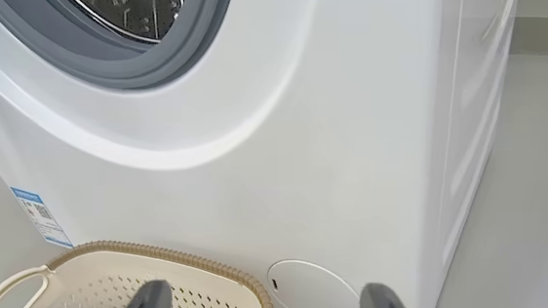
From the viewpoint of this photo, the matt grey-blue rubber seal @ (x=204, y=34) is 37 cm away.
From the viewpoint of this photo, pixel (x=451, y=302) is 53 cm away.
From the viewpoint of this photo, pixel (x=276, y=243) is 46 cm away.
